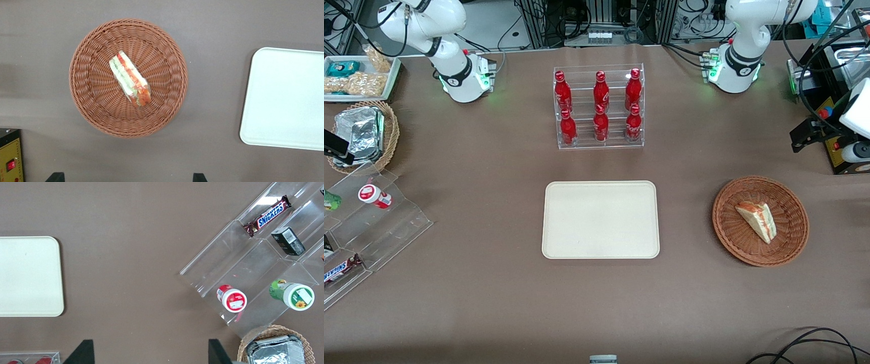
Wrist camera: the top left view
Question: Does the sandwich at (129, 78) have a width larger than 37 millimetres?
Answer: yes

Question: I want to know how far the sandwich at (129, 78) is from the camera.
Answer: Looking through the camera, the sandwich at (129, 78) is about 478 millimetres away.

